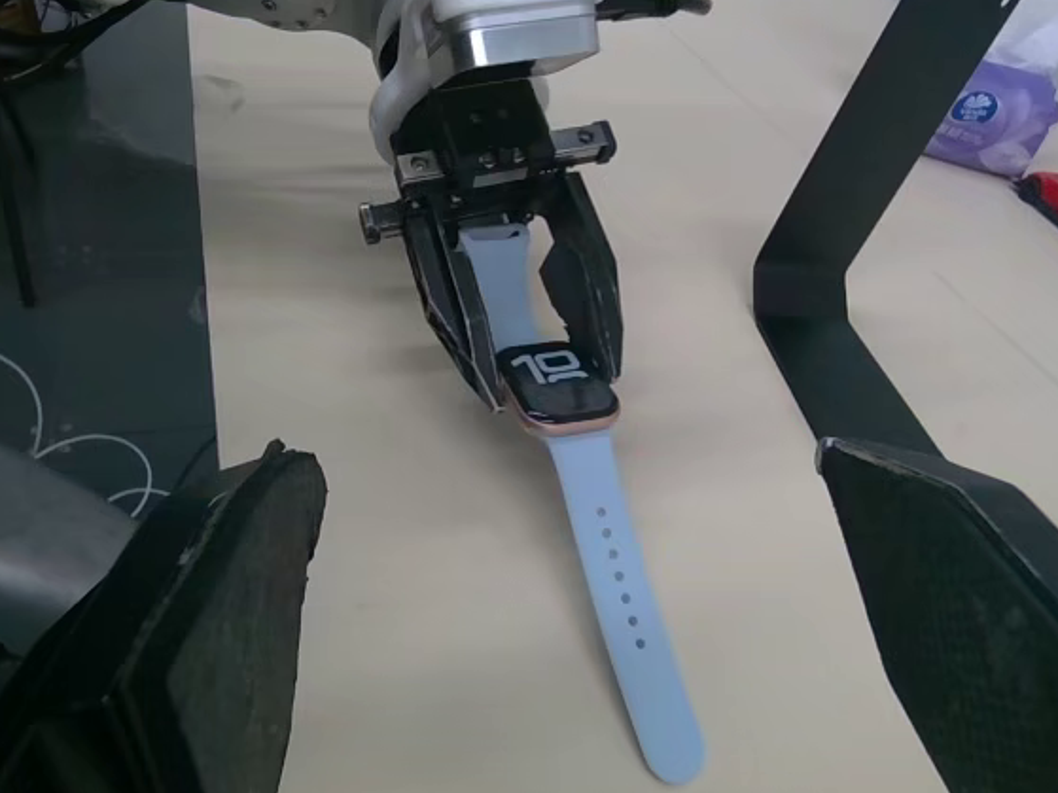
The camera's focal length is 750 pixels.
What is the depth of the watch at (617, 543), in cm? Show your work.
Actual size ≈ 17.9 cm
Opposite edges: (496, 227), (702, 765)
Size in the image = √((702 − 496)² + (765 − 227)²) = 576 px
Distance from the camera = focal length × actual size ÷ size in the image = 750 × 17.9 ÷ 576 = 23.3 cm
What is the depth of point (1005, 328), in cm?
40.5
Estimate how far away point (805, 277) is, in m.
0.369
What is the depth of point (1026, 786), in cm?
6.4
